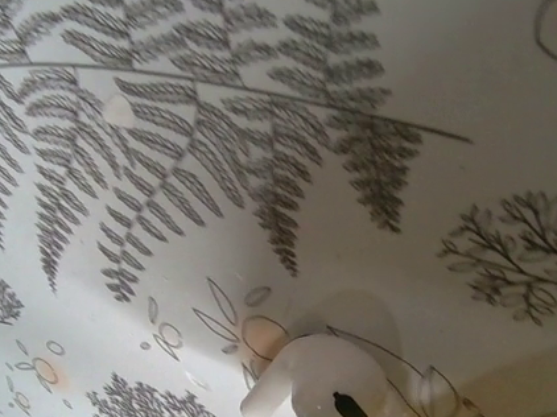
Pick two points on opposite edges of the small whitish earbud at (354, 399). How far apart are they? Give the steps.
True size ≈ 2.5 cm
Opposite edges: (266, 370), (404, 416)
Size in the image = √((404 − 266)² + (416 − 370)²) = 145 px
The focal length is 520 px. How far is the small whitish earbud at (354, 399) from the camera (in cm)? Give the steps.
Distance from the camera = focal length × true size ÷ size in the image = 520 × 2.5 ÷ 145 = 9.0 cm
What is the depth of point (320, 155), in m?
0.074
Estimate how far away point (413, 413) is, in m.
0.088
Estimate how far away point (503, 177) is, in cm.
6.3
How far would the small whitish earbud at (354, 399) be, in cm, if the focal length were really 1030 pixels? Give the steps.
Distance from the camera = focal length × true size ÷ size in the image = 1030 × 2.5 ÷ 145 = 17.8 cm
